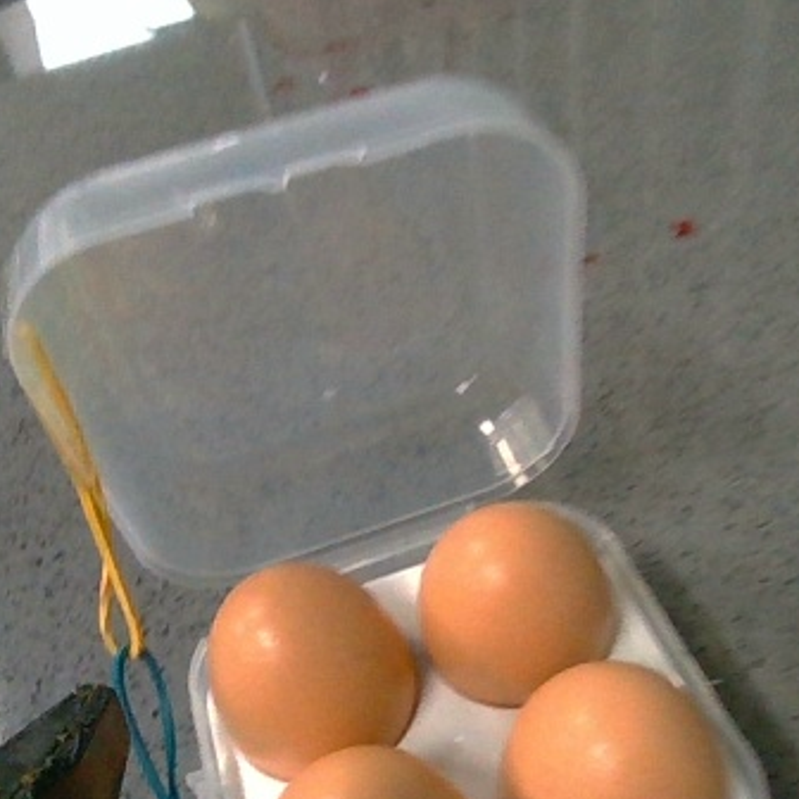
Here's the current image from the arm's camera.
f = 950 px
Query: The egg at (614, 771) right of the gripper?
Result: Yes.
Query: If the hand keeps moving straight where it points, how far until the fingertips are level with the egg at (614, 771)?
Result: ~37 millimeters.
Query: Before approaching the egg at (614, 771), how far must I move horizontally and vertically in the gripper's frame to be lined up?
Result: Right 24 millimeters and down 46 millimeters.
